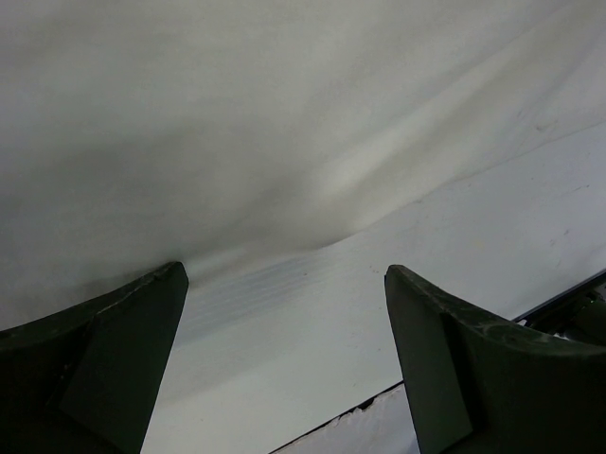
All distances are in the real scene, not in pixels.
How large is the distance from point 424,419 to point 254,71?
11.8 cm

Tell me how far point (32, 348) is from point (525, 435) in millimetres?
88

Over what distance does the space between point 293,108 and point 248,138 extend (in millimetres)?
20

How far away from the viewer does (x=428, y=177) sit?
19.2cm

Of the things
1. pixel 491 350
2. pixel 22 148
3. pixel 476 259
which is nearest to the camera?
pixel 491 350

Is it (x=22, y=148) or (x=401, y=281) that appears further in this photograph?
(x=401, y=281)

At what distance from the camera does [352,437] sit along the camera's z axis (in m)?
0.343

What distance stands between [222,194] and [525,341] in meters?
0.107

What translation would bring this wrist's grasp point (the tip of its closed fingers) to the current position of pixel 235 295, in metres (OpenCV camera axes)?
(-0.023, 0.014, 0.025)

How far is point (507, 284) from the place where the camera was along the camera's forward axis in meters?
0.322

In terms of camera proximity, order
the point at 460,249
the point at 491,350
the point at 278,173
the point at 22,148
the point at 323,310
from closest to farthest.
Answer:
the point at 491,350, the point at 22,148, the point at 278,173, the point at 323,310, the point at 460,249

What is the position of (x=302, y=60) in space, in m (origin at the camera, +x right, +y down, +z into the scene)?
(0.002, -0.059, 0.127)

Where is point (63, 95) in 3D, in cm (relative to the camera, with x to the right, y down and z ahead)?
(-6.4, -3.7, 10.1)

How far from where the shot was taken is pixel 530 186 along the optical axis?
24.9cm

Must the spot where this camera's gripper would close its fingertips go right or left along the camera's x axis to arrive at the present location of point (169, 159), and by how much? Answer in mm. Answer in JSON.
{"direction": "left", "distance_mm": 37}

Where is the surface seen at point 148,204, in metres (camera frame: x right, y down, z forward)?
(-0.052, -0.009, 0.129)

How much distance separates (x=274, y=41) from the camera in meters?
0.119

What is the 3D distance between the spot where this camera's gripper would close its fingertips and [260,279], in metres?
0.029

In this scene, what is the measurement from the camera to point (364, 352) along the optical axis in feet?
0.875

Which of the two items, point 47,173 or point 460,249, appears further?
point 460,249

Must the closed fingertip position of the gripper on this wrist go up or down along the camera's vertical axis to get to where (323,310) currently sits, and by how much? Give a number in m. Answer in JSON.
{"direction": "down", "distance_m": 0.029}

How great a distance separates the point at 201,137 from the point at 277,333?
0.399ft

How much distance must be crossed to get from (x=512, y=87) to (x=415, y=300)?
0.138 metres

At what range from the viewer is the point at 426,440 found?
0.102 meters

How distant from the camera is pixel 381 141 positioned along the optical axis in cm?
16.4

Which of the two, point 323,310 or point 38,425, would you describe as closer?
point 38,425

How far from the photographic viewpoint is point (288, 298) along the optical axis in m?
0.194
